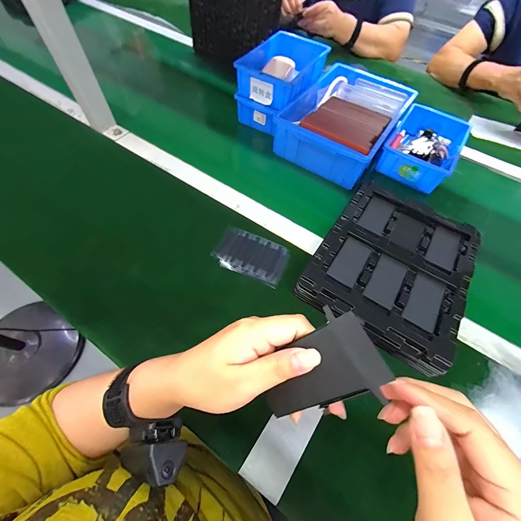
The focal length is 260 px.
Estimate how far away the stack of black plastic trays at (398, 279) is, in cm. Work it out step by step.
Edge pixels: (302, 271), (453, 363)
Actual span: about 28.7 cm
Span in the image = sqrt((453 - 302)^2 + (363 - 271)^2) = 177 px
Distance from the camera = focal length * actual span / span in the image = 260 * 28.7 / 177 = 42.2 cm
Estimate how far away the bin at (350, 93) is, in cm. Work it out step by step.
Edge pixels: (370, 73), (303, 169)
Actual span: about 26.0 cm
Span in the image = sqrt((370 - 303)^2 + (169 - 73)^2) = 117 px
Distance from the camera = focal length * actual span / span in the image = 260 * 26.0 / 117 = 57.8 cm
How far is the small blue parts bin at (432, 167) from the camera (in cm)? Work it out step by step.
Edge pixels: (440, 111), (406, 185)
Actual span: about 17.7 cm
Span in the image = sqrt((440 - 406)^2 + (185 - 111)^2) = 81 px
Distance from the camera = focal length * actual span / span in the image = 260 * 17.7 / 81 = 56.8 cm
